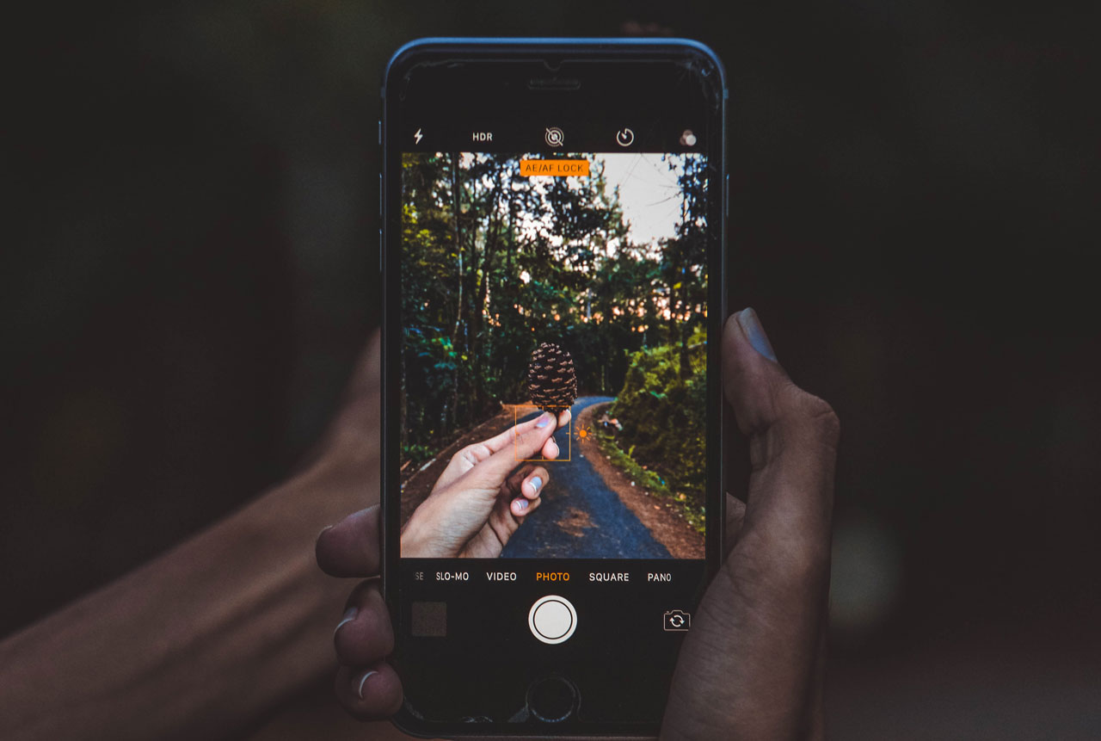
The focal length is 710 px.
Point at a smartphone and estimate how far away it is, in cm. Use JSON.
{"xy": [571, 336], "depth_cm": 14.4}
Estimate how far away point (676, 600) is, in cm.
13.7
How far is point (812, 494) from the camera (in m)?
0.131
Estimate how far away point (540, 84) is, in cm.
13.9
